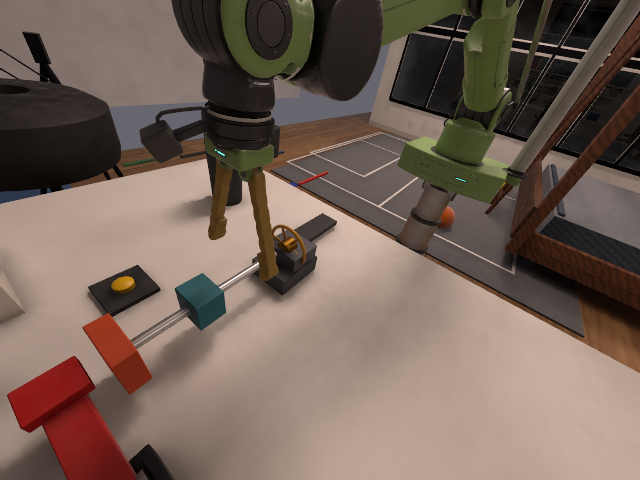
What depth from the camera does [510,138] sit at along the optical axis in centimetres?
401.7

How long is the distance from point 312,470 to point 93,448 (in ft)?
0.857

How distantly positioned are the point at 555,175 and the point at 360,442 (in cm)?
341.8

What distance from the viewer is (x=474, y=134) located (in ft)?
2.845

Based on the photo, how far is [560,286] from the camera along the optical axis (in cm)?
201.7

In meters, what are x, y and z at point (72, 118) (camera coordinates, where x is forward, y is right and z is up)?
(0.772, -0.759, 0.373)

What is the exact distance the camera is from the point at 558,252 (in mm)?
1828

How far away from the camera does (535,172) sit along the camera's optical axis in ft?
8.217

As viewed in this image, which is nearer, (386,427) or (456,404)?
(386,427)

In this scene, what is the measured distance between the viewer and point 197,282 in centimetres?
41.9

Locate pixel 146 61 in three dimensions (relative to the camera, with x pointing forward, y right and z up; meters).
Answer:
(3.557, -2.452, 2.523)

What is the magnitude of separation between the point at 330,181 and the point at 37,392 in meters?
2.673

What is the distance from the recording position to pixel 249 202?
2.728ft

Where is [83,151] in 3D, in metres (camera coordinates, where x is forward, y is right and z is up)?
(0.816, -0.767, 0.287)

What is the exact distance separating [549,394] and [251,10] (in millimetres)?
744

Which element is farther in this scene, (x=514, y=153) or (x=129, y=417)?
(x=514, y=153)

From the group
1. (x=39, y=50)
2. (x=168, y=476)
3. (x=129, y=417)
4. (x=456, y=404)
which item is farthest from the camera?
(x=39, y=50)

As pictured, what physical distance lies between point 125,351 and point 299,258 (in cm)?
32.4

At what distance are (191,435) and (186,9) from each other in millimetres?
480

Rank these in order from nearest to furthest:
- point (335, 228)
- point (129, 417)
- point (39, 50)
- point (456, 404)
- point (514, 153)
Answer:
1. point (129, 417)
2. point (456, 404)
3. point (335, 228)
4. point (39, 50)
5. point (514, 153)

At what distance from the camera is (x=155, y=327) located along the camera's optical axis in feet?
1.220

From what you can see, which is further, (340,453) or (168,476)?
(340,453)

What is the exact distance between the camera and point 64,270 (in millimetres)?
519
